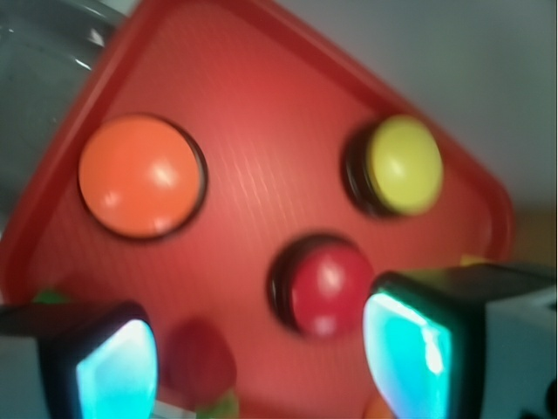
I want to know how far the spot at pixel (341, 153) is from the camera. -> 9.6 in
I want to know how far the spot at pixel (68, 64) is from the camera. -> 7.5 in
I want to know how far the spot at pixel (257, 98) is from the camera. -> 8.9 in
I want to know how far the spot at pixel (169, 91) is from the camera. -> 8.2 in
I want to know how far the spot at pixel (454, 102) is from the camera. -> 11.1 in
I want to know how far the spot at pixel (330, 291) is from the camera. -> 7.9 in
